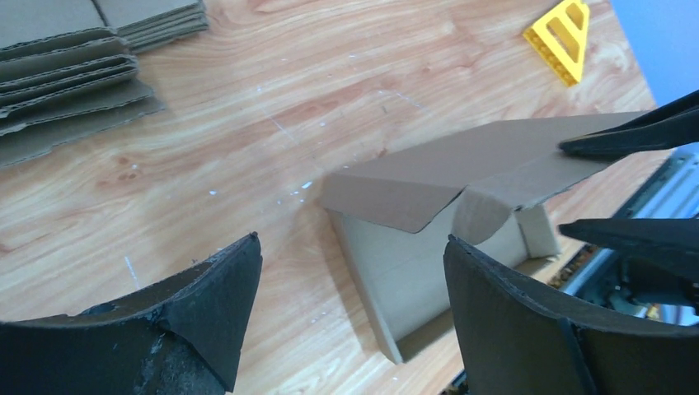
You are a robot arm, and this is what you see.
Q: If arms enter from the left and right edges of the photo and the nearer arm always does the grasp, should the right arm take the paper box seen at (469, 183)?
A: yes
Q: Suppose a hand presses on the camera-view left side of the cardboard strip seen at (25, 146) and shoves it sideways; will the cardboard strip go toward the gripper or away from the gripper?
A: toward the gripper
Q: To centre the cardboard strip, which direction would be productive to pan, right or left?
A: left
